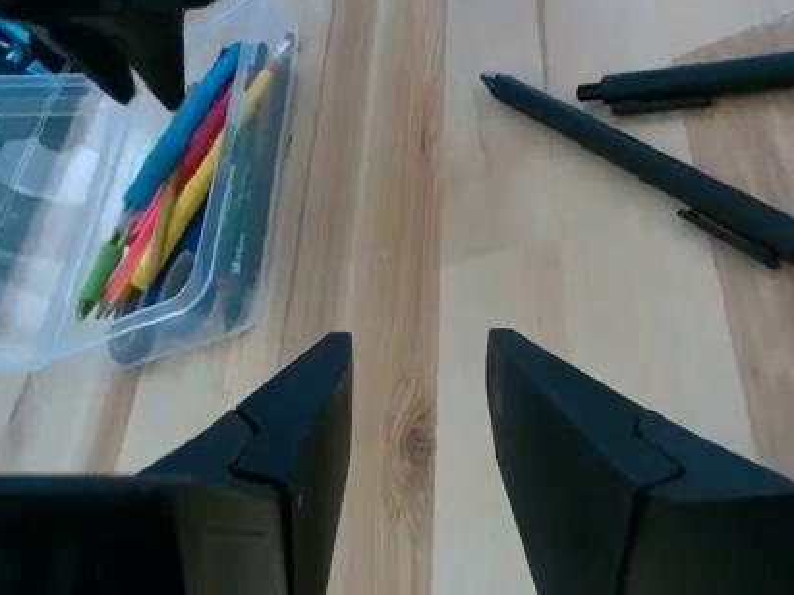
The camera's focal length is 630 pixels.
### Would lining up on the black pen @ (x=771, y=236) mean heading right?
Yep

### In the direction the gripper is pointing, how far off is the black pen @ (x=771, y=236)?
Around 5.2 centimeters

